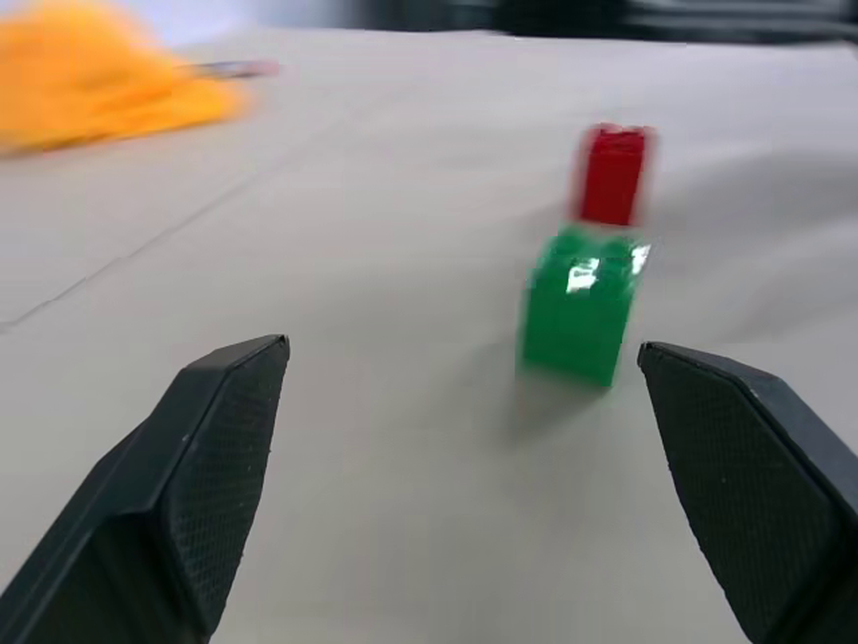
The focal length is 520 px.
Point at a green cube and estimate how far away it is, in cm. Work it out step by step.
Position in the image: (579, 295)
Edges: (529, 286), (627, 314)
Span in the image = √((627 − 529)² + (314 − 286)²) = 102 px
Actual span ≈ 3.2 cm
Distance = focal length × actual span ÷ span in the image = 520 × 3.2 ÷ 102 = 16.3 cm
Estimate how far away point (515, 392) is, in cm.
17.6
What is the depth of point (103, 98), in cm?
39.3
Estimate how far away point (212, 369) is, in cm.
7.6
